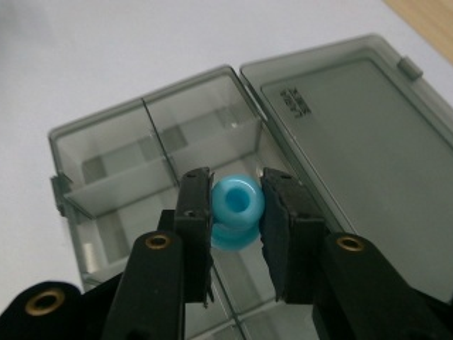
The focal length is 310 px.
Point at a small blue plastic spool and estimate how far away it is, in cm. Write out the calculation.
Pixel: (237, 194)
Edge pixels: (237, 250), (239, 175)
Size in the image = sqrt((239 - 237)^2 + (250 - 175)^2) = 75 px
Real size ≈ 2.5 cm
Depth = focal length * real size / size in the image = 310 * 2.5 / 75 = 10.3 cm
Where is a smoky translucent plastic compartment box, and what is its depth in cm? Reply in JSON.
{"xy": [331, 114], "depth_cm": 23.3}
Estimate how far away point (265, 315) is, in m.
0.180
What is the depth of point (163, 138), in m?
0.238
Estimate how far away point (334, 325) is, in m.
0.059
